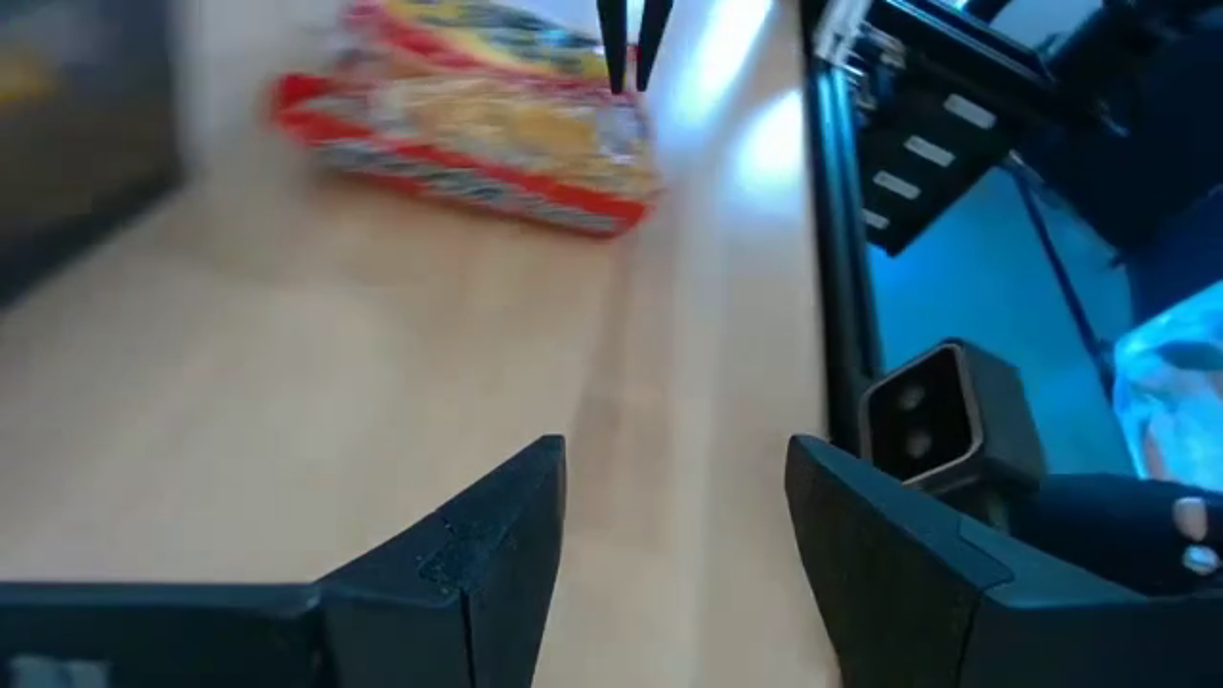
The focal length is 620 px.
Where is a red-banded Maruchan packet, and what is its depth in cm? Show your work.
Pixel: (528, 150)
Endpoints: (276, 88), (656, 175)
Size in the image = sqrt((656 - 276)**2 + (175 - 88)**2) = 390 px
Real size ~ 13.1 cm
Depth = focal length * real size / size in the image = 620 * 13.1 / 390 = 20.8 cm
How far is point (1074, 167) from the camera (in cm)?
255.4
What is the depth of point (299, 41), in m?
0.245
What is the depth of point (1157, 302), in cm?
211.4
